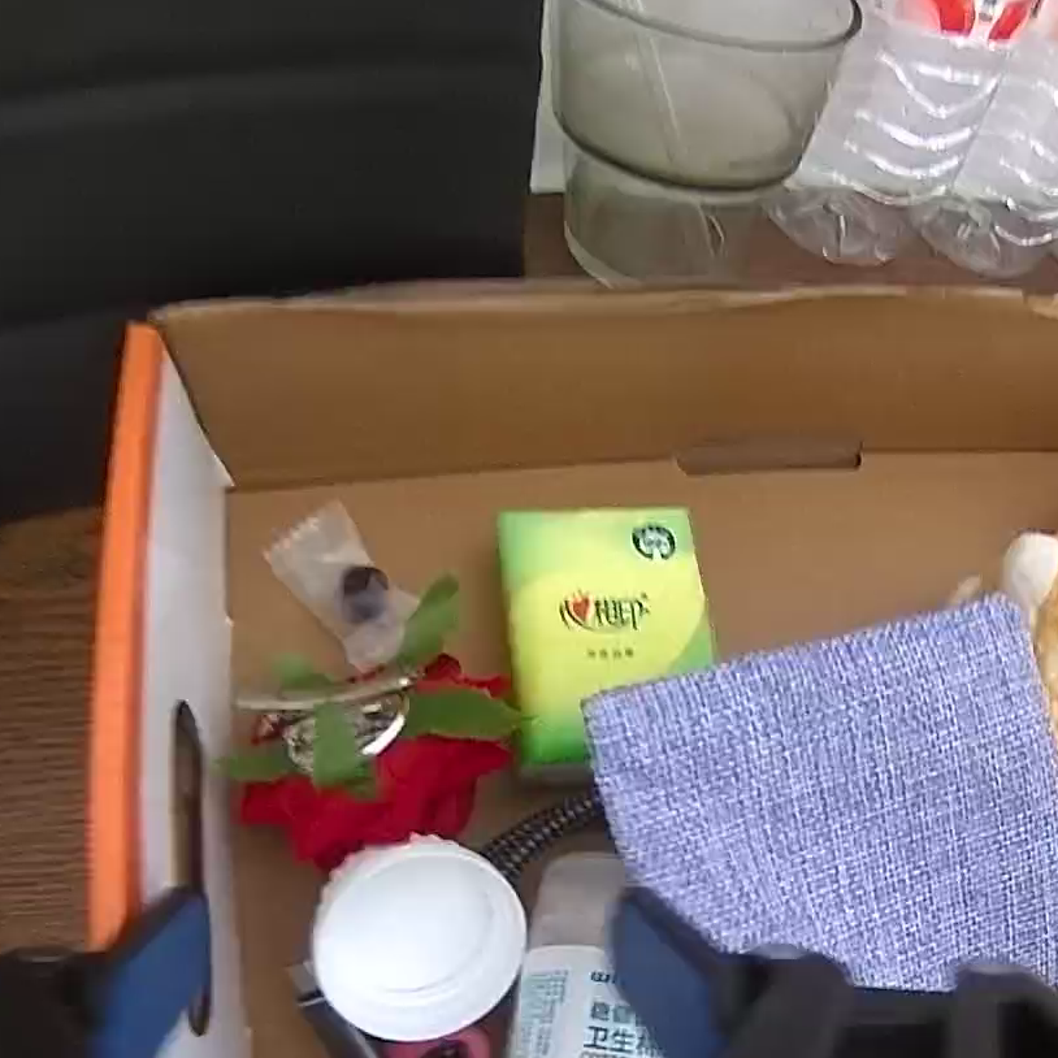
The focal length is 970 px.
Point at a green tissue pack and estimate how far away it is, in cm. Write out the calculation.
Location: (601, 620)
Opposite edges: (508, 644), (708, 620)
Size in the image = √((708 - 508)² + (644 - 620)²) = 201 px
True size ≈ 4.9 cm
Distance = focal length · true size / size in the image = 970 · 4.9 / 201 = 23.6 cm
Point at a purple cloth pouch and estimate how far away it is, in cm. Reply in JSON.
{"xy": [835, 815], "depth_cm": 16.2}
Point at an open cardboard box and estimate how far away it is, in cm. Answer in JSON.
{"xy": [419, 399], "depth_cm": 23.0}
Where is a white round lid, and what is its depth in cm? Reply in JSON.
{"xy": [419, 932], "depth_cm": 17.9}
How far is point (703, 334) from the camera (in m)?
0.213
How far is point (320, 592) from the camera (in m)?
0.246
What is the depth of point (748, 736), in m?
0.164
